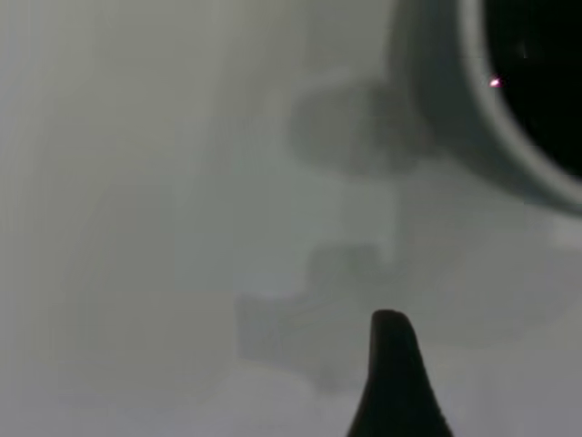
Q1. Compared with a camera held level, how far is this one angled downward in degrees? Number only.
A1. 75

